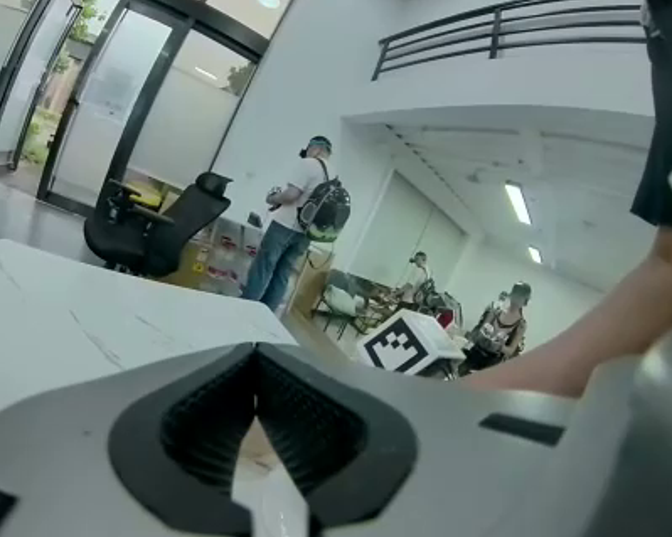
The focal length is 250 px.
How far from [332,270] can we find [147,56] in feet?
11.45

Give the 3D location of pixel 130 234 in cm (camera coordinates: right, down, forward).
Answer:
(-126.6, -17.1, 123.7)

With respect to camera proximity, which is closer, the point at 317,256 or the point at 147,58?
the point at 147,58

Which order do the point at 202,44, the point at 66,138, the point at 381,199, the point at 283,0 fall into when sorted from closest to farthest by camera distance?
the point at 66,138
the point at 202,44
the point at 283,0
the point at 381,199

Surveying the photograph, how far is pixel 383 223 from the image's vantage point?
4.13 meters

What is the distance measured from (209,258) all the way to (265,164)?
1250 millimetres

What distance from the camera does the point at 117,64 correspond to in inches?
53.83

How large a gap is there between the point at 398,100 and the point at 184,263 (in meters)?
2.53

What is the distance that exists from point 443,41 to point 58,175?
4.46m

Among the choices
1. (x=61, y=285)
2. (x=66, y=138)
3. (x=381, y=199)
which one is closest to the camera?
(x=61, y=285)

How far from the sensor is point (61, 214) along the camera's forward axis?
155.0cm

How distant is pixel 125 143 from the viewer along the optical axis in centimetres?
175.7

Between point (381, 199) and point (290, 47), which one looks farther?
point (381, 199)

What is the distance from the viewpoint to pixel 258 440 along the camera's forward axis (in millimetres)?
321

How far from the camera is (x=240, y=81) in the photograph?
222.0cm

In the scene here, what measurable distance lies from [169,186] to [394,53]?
3.25 meters

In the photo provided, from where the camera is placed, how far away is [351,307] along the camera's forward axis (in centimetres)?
351.8

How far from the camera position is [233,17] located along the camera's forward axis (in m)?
1.78

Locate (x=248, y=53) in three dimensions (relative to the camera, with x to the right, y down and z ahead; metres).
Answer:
(-0.826, -2.407, 2.097)

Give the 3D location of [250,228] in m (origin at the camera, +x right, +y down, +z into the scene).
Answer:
(-0.817, -0.382, 2.337)

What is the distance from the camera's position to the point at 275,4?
79.04 inches

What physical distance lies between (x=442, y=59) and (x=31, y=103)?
15.361 ft
